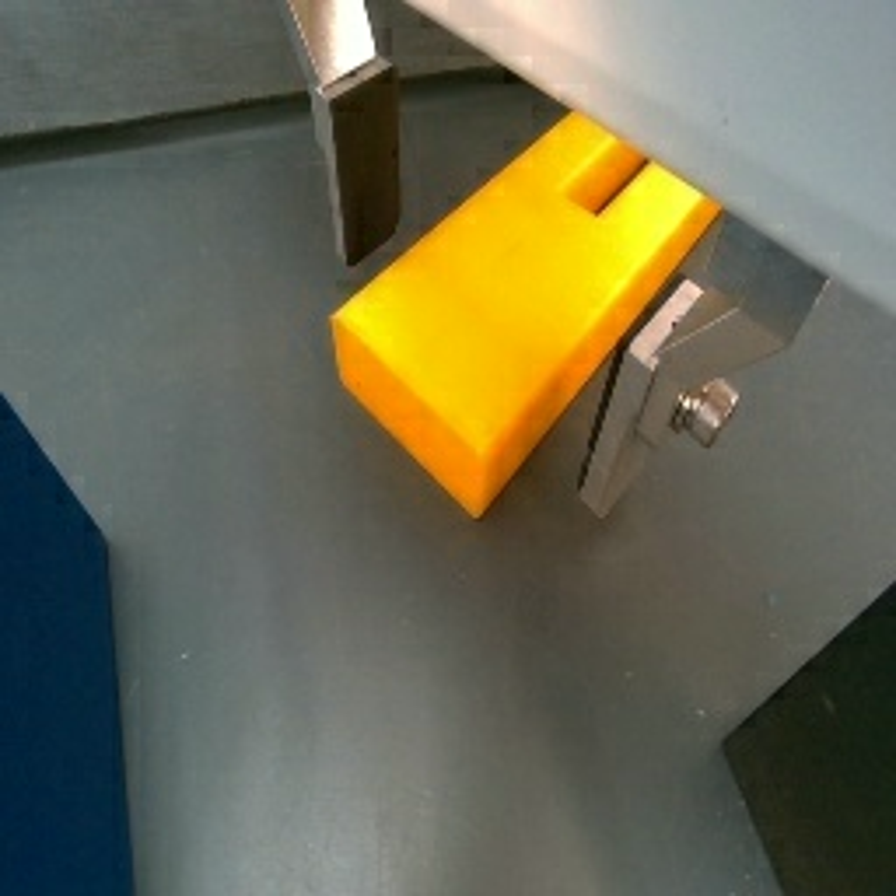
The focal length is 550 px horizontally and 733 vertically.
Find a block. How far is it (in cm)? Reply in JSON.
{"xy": [474, 344], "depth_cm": 13.8}
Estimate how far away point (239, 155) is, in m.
0.213
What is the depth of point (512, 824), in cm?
10.6
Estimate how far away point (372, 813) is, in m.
0.106
